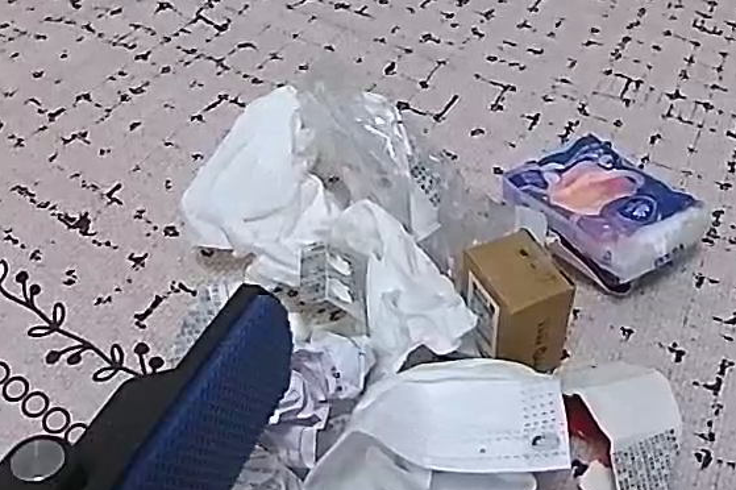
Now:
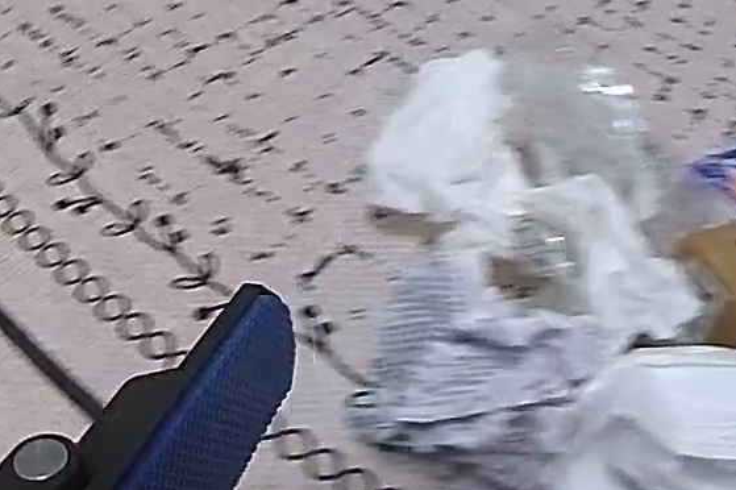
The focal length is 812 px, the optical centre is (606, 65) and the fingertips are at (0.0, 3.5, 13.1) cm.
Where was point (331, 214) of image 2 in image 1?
[165, 256]
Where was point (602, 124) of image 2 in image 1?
[376, 150]
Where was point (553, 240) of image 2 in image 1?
[338, 266]
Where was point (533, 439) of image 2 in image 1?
[285, 457]
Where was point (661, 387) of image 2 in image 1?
[427, 403]
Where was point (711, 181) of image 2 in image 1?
[527, 188]
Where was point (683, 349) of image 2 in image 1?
[456, 364]
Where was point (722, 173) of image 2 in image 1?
[541, 179]
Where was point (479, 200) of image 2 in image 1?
[277, 234]
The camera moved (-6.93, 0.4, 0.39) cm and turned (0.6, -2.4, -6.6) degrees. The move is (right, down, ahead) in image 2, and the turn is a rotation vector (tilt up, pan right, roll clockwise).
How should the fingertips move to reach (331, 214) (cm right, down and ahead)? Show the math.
Same point in image 1: (165, 256)
Lens distortion: too large to triangulate
Estimated depth ≈ 28.4 cm
Right of the camera ≈ -10.2 cm
Down from the camera ≈ 5.5 cm
Offset = (right, down, depth) - fingertips = (-10.2, 5.5, 28.4) - (0.0, 3.5, 13.1) = (-10.2, 2.0, 15.3) cm
Is that point where the fingertips would close? no
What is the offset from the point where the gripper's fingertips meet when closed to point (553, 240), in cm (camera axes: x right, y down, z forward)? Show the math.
Same point in image 1: (338, 266)
Lens distortion: too large to triangulate
Estimated depth ≈ 25.4 cm
Right of the camera = (x - centre x) * depth / focal length = (553 - 606) * 25.4 / 812 = -1.7 cm
Down from the camera = (y - centre y) * depth / focal length = (240 - 65) * 25.4 / 812 = 5.5 cm
Offset = (right, down, depth) - fingertips = (-1.7, 5.5, 25.4) - (0.0, 3.5, 13.1) = (-1.7, 2.0, 12.3) cm
Is that point where the fingertips would close? no
